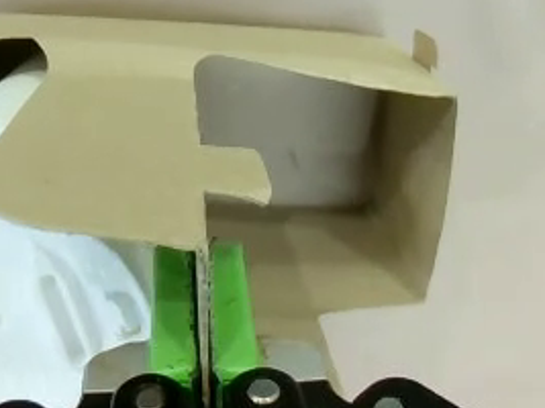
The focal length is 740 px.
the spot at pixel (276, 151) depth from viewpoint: 13 in
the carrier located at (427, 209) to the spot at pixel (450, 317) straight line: 4 in
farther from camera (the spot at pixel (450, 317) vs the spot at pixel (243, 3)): the spot at pixel (450, 317)
